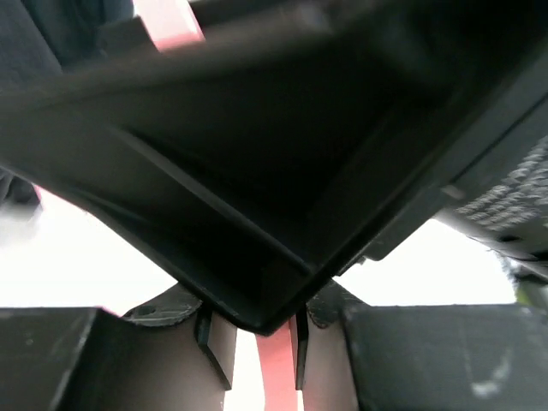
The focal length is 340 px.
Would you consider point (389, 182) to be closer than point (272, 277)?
Yes

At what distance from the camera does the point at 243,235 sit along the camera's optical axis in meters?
0.084

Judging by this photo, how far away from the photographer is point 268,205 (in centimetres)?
7.9

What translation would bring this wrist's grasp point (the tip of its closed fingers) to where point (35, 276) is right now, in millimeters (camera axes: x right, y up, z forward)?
(-259, -56, 215)

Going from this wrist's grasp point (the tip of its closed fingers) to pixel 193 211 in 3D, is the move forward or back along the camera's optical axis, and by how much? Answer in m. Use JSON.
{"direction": "back", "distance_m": 0.070}

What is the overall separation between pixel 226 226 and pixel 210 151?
0.020m

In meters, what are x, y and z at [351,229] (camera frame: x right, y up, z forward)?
(0.015, -0.004, 0.068)

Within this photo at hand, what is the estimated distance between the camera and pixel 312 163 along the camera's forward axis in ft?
0.234

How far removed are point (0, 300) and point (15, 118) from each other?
15.04 inches

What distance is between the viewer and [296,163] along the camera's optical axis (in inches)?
2.81

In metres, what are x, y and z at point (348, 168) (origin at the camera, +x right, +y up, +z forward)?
(0.015, 0.009, 0.072)

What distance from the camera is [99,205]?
0.256 ft

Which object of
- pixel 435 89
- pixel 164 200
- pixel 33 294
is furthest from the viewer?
pixel 33 294

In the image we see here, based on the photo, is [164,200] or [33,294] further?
[33,294]

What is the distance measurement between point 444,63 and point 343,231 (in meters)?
0.035

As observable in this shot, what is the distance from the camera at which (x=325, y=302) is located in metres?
0.079

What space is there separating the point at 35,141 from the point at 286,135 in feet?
0.169

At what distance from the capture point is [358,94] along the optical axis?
0.061 metres

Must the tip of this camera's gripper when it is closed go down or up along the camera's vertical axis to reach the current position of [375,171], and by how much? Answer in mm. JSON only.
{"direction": "up", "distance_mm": 24}

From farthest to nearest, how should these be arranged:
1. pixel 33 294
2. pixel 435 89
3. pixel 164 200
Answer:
1. pixel 33 294
2. pixel 164 200
3. pixel 435 89

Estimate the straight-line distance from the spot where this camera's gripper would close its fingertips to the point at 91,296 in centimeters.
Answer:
33.2

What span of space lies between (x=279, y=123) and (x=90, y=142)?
0.039 meters

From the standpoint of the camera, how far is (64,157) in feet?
0.232

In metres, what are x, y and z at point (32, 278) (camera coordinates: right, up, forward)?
(-0.267, -0.075, 0.363)

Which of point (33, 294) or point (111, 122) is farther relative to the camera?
point (33, 294)

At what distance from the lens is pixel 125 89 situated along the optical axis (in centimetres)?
6.1

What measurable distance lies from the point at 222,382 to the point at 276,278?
0.040 meters
